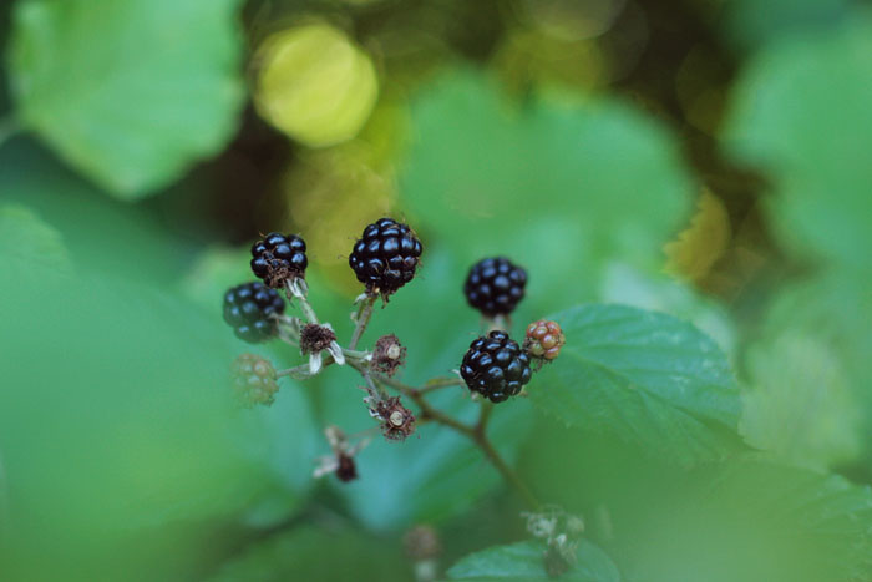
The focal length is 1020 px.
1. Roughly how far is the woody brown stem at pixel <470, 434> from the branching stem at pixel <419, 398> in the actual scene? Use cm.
2.0 centimetres
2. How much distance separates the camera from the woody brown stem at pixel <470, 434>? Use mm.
233 millimetres
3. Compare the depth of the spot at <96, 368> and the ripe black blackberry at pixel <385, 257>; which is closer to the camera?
The spot at <96, 368>
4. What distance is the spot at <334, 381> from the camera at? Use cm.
29.3 centimetres
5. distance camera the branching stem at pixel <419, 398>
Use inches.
8.7 inches
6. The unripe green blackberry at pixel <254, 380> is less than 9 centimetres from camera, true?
Nope
